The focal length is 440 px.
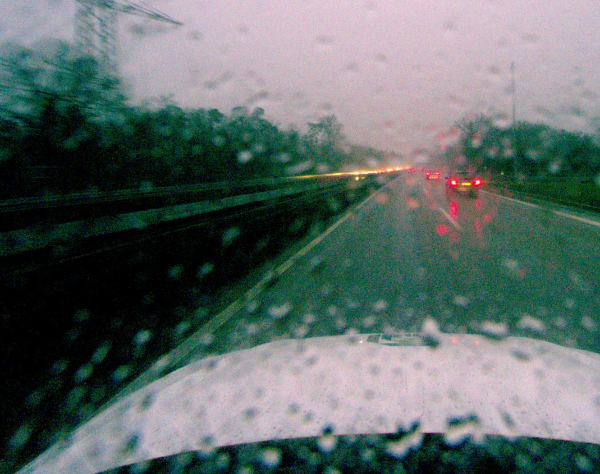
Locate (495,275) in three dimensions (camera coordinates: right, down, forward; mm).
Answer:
(2752, 570, 5894)

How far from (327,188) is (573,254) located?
14429 millimetres

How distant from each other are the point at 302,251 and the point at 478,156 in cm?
1655

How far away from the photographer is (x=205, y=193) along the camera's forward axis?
8077 millimetres

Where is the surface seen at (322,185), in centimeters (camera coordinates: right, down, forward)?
(103, -221, 1927)

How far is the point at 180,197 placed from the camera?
24.0 ft

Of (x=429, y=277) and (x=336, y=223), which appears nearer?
(x=429, y=277)

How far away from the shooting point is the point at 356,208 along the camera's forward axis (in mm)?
17513

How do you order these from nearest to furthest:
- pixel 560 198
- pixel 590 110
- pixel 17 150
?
pixel 590 110, pixel 560 198, pixel 17 150

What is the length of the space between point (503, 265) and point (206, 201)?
540cm

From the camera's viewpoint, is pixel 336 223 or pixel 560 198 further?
pixel 560 198

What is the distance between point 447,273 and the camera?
20.1ft

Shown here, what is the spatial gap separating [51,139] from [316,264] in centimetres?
5502

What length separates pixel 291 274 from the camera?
22.0 ft

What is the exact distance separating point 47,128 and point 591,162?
56.1m

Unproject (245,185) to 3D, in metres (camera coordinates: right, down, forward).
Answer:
(-1.15, -1.15, 10.17)

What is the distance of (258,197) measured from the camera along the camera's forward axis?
1175cm

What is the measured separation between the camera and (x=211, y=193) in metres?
8.39

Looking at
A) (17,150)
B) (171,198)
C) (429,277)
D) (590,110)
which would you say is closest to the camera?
(429,277)

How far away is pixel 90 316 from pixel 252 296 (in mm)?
1635

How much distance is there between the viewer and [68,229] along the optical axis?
5356 millimetres

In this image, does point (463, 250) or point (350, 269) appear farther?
point (463, 250)

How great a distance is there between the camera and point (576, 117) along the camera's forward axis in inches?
480
